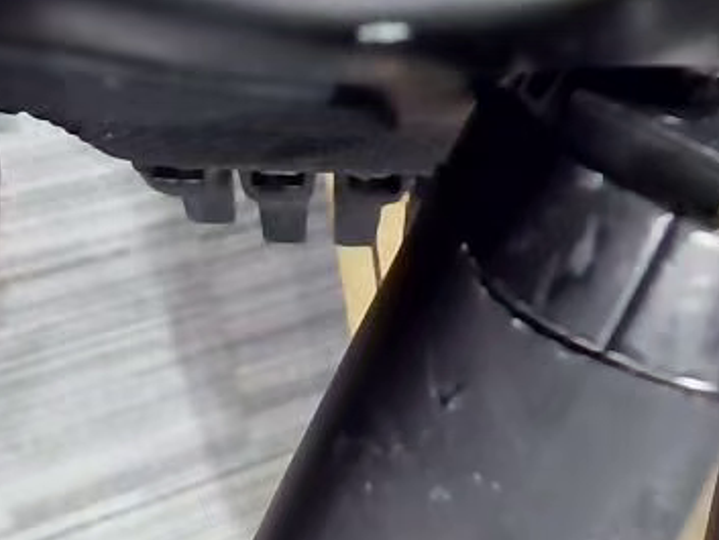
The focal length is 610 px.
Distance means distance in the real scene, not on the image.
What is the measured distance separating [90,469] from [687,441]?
812 millimetres

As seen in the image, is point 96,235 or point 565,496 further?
point 96,235

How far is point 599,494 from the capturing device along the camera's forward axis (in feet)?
0.170

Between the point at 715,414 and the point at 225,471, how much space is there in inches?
32.40

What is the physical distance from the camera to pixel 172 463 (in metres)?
0.771

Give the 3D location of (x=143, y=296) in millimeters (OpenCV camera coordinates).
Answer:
(-245, 31, 686)

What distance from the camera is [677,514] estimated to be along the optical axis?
0.054 metres

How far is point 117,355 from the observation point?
0.698m

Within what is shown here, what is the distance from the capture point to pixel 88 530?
0.768 meters

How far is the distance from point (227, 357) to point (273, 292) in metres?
0.101

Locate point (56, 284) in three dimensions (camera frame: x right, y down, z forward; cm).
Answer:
(-32.6, 1.7, 65.2)

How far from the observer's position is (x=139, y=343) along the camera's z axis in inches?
27.66

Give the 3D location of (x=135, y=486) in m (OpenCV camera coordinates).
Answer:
(-0.293, 0.282, 0.767)

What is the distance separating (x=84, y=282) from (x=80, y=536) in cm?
36.0

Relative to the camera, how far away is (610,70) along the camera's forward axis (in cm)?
5.3

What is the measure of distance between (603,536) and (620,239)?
26 mm

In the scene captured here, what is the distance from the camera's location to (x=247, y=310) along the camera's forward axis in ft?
2.389

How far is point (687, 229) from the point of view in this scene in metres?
0.050

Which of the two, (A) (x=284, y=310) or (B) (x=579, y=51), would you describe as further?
(A) (x=284, y=310)
